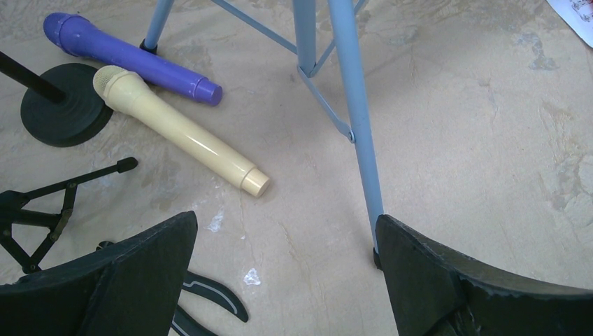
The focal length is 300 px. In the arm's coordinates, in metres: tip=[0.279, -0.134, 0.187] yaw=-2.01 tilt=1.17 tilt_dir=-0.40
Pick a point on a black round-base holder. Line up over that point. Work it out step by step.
Black round-base holder: at (64, 122)
Spot straight below the gripper: (305, 247)
Error right in the picture ≈ -0.283 m
Error up in the picture ≈ 0.140 m
Picture right, in the arm's axes = (cos(yaw), sin(yaw)) = (cos(-2.01), sin(-2.01)) = (-0.425, -0.905)
Picture up, in the arm's axes = (-sin(yaw), cos(yaw)) = (0.905, -0.425)
Move = error right × picture right + error up × picture up = -0.283 × (-0.425, -0.905) + 0.140 × (0.905, -0.425) = (0.247, 0.197) m
New position = tip + move = (0.279, -0.134) + (0.247, 0.197) = (0.526, 0.063) m
Distance to move = √(0.247² + 0.197²) = 0.316 m
Lined up before the move (within 0.02 m)? 0.316 ≥ 0.02, so no
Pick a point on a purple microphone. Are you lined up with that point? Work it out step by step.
Purple microphone: at (68, 29)
Spot straight below the gripper: (305, 247)
Error right in the picture ≈ -0.279 m
Error up in the picture ≈ 0.247 m
Picture right, in the arm's axes = (cos(yaw), sin(yaw)) = (cos(-2.01), sin(-2.01)) = (-0.425, -0.905)
Picture up, in the arm's axes = (-sin(yaw), cos(yaw)) = (0.905, -0.425)
Move = error right × picture right + error up × picture up = -0.279 × (-0.425, -0.905) + 0.247 × (0.905, -0.425) = (0.342, 0.148) m
New position = tip + move = (0.279, -0.134) + (0.342, 0.148) = (0.621, 0.014) m
Distance to move = √(0.342² + 0.148²) = 0.373 m
Lined up (within 0.02 m)? 0.373 ≥ 0.02, so no
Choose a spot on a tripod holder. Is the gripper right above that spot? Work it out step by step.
Tripod holder: at (15, 199)
Spot straight below the gripper: (305, 247)
Error right in the picture ≈ -0.246 m
Error up in the picture ≈ 0.032 m
Picture right, in the arm's axes = (cos(yaw), sin(yaw)) = (cos(-2.01), sin(-2.01)) = (-0.425, -0.905)
Picture up, in the arm's axes = (-sin(yaw), cos(yaw)) = (0.905, -0.425)
Move = error right × picture right + error up × picture up = -0.246 × (-0.425, -0.905) + 0.032 × (0.905, -0.425) = (0.134, 0.209) m
New position = tip + move = (0.279, -0.134) + (0.134, 0.209) = (0.413, 0.075) m
Distance to move = √(0.134² + 0.209²) = 0.248 m
Lined up (within 0.02 m)? 0.248 ≥ 0.02, so no
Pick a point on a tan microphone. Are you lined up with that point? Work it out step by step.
Tan microphone: at (120, 87)
Spot straight below the gripper: (305, 247)
Error right in the picture ≈ -0.203 m
Error up in the picture ≈ 0.168 m
Picture right, in the arm's axes = (cos(yaw), sin(yaw)) = (cos(-2.01), sin(-2.01)) = (-0.425, -0.905)
Picture up, in the arm's axes = (-sin(yaw), cos(yaw)) = (0.905, -0.425)
Move = error right × picture right + error up × picture up = -0.203 × (-0.425, -0.905) + 0.168 × (0.905, -0.425) = (0.238, 0.112) m
New position = tip + move = (0.279, -0.134) + (0.238, 0.112) = (0.517, -0.022) m
Distance to move = √(0.238² + 0.112²) = 0.263 m
Lined up (within 0.02 m)? 0.263 ≥ 0.02, so no
